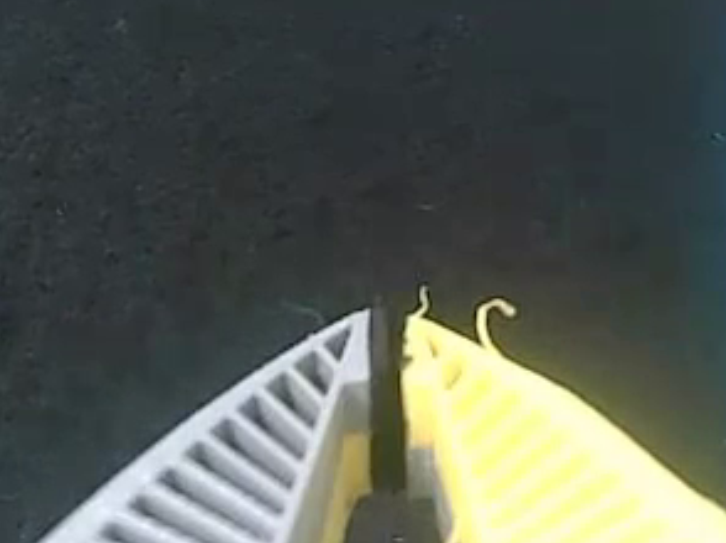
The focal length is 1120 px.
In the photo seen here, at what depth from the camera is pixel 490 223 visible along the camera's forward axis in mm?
279

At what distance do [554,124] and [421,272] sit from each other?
62 millimetres

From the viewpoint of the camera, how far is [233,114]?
1.040 ft

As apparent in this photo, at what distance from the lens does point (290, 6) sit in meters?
0.347

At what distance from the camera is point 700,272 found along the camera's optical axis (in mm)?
263

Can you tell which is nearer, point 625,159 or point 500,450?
point 500,450

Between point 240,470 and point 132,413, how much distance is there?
15.2 cm

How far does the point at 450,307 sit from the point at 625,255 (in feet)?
0.147

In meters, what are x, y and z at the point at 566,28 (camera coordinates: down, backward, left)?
(-0.072, -0.326, -0.060)

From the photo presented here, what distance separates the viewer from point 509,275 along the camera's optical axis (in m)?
0.268

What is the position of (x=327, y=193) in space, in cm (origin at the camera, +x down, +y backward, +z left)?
(-2.0, -29.3, 0.9)

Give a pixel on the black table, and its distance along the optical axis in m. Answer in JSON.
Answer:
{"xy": [87, 25], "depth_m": 0.351}

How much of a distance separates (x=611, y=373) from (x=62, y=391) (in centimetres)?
12.1

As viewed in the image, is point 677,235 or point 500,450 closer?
point 500,450

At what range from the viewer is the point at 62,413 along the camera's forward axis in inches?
10.21

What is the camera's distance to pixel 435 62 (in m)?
0.322

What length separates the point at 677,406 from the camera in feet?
0.790
